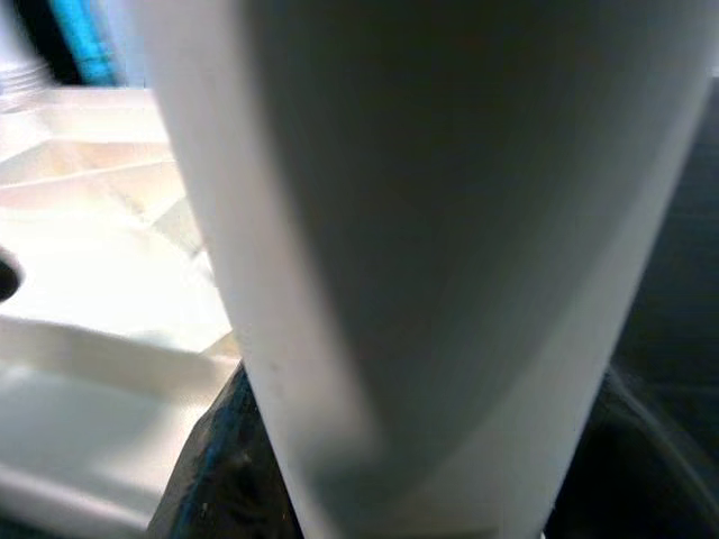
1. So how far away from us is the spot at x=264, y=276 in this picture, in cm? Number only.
5.3
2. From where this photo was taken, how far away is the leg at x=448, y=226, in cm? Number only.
4.3
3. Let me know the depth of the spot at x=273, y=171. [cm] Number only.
4.5
